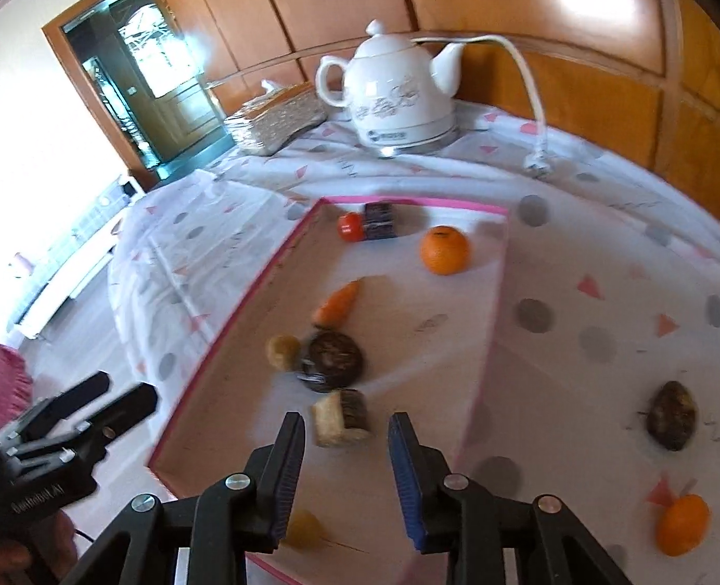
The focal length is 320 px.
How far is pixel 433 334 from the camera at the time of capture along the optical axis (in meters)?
0.222

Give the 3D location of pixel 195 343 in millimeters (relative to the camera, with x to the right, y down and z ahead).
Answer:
(-160, 46, 280)

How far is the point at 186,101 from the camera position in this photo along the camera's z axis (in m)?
3.295

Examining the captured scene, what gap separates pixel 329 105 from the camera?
622mm

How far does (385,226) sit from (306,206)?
0.466ft

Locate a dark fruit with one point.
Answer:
[673, 415]

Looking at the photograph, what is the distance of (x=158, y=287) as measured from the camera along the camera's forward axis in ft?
1.226

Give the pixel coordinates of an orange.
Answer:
(683, 524)

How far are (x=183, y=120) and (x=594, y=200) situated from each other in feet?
15.269

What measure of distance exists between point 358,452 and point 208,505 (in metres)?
0.137

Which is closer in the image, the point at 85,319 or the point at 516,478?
the point at 516,478

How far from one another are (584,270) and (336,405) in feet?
0.766

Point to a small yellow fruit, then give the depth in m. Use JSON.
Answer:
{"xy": [304, 530], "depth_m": 0.147}

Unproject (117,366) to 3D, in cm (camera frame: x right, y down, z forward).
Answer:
(-109.2, 29.4, 111.4)

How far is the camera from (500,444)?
0.164 metres

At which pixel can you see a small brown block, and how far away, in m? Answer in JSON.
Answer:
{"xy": [343, 418], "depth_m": 0.165}

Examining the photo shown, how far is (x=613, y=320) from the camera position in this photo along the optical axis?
7.68 inches

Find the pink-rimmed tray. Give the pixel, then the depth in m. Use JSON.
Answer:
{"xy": [228, 332], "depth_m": 0.243}

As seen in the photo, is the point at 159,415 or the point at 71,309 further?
the point at 71,309

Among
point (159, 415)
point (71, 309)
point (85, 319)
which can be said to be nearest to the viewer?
point (159, 415)

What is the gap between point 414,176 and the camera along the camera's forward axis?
33.8cm

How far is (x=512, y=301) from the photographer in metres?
0.226
